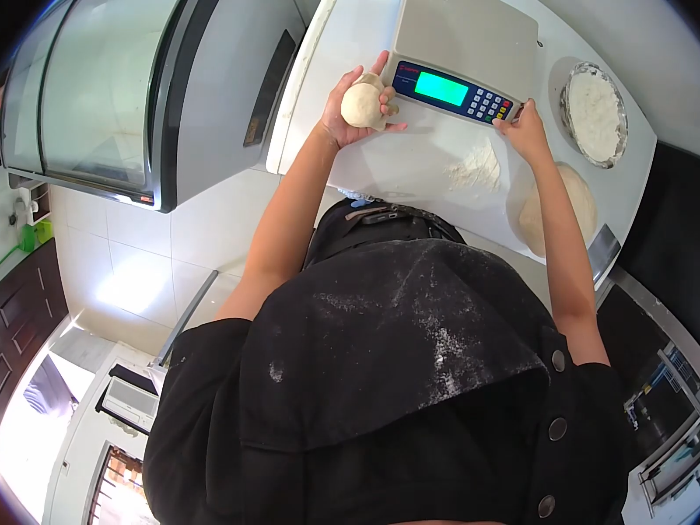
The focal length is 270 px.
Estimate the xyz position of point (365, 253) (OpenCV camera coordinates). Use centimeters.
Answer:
(1.0, -0.5, 16.9)

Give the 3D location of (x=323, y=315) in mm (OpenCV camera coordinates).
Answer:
(-15, 29, 144)

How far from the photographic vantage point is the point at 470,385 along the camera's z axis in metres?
0.083

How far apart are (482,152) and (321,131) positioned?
0.265 m

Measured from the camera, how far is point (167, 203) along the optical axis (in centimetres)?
48.3

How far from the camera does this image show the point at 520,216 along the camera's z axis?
434mm

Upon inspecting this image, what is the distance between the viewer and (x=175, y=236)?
4.330 ft

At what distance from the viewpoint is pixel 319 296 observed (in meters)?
0.152

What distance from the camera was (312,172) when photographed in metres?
0.330

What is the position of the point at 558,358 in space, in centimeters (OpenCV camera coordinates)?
(13.0, 5.8, 12.2)

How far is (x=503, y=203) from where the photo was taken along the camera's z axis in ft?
1.409

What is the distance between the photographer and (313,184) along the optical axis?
0.334 metres

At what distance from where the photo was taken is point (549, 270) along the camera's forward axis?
0.292 meters
